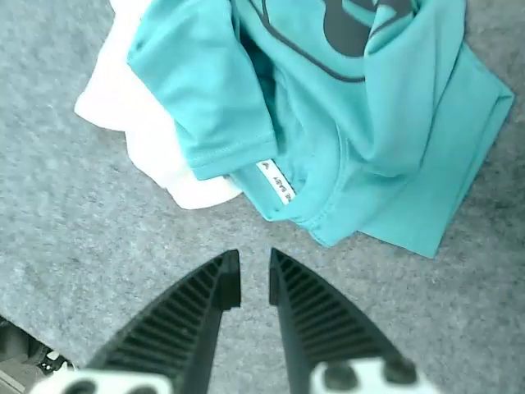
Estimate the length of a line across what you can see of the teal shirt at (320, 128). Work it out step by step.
Physical size ≈ 19.6 cm
Edges: (175, 128), (499, 128)
Size in pixels = 499 - 175 = 324 px
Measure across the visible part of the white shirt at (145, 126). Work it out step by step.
Physical size ≈ 13.9 cm
Edges: (105, 40), (185, 209)
Size in pixels = √((185 - 105)² + (209 - 40)²) = 187 px
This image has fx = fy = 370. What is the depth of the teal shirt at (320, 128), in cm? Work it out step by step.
Depth = focal length × physical size / size in pixels = 370 × 19.6 / 324 = 22.4 cm
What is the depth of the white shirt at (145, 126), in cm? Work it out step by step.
Depth = focal length × physical size / size in pixels = 370 × 13.9 / 187 = 27.5 cm
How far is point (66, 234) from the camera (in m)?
0.296
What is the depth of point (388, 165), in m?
0.222
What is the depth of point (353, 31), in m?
0.211
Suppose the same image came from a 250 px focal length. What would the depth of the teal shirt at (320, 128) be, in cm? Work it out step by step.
Depth = focal length × physical size / size in pixels = 250 × 19.6 / 324 = 15.1 cm
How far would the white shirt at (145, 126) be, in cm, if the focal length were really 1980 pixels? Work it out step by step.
Depth = focal length × physical size / size in pixels = 1980 × 13.9 / 187 = 147.2 cm
